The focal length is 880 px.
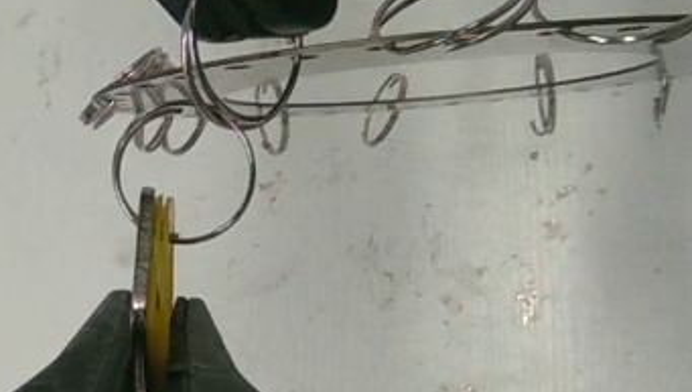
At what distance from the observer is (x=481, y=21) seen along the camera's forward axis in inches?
16.06

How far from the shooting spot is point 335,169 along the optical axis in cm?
43.7

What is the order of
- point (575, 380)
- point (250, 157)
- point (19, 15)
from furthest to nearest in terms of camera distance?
1. point (19, 15)
2. point (250, 157)
3. point (575, 380)

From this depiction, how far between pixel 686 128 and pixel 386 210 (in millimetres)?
130

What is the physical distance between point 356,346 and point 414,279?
45mm

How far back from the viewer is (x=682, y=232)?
1.274 feet

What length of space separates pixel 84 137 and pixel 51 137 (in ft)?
0.079

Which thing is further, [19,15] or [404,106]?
[19,15]

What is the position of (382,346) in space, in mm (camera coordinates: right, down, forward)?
(16, 72, 431)

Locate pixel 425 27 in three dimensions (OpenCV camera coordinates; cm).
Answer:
(3.5, -7.8, 42.2)

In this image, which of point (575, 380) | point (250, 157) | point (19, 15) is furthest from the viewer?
point (19, 15)

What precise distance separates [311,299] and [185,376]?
34.1 centimetres

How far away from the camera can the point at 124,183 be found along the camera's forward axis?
1.569 feet

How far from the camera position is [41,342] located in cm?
50.0

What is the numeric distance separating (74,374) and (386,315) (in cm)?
33.7

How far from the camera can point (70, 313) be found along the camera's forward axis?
1.618 feet

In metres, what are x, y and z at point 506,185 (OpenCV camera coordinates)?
(0.069, -0.004, 0.411)

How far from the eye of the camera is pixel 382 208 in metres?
0.430

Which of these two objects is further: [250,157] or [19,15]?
[19,15]

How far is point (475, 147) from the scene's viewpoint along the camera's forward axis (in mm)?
415

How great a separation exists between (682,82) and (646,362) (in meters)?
0.117

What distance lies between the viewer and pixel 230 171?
18.00 inches
